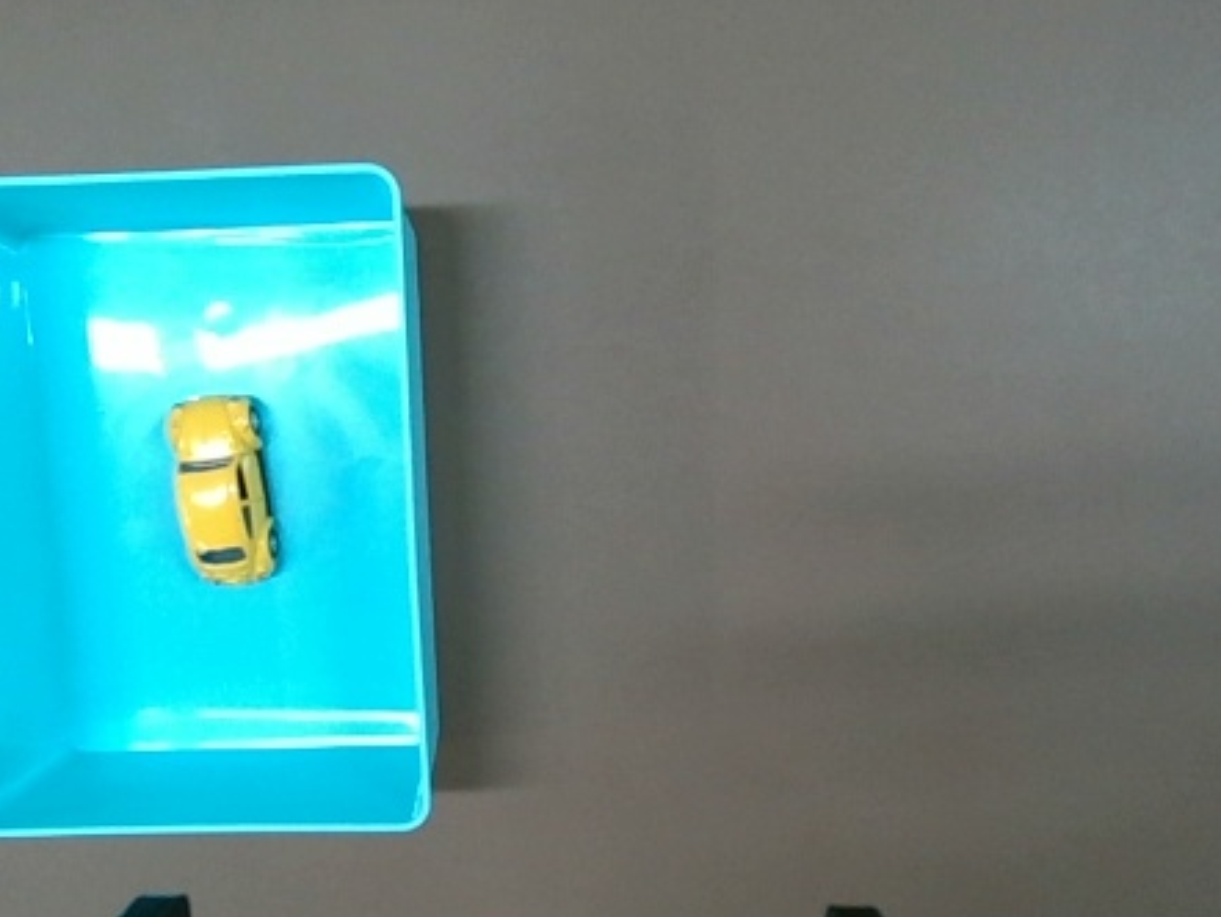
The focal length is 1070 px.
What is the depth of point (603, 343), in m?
0.59
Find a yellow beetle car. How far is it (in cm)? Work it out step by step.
Location: (216, 432)
Opposite edges: (209, 399), (234, 583)
Span in the image = sqrt((234 - 209)^2 + (583 - 399)^2) = 186 px
Real span ≈ 10.1 cm
Distance from the camera = focal length * real span / span in the image = 1070 * 10.1 / 186 = 58.1 cm
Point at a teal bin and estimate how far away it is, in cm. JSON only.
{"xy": [131, 694], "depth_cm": 63.0}
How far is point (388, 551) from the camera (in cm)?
61.5
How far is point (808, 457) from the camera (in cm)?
60.4
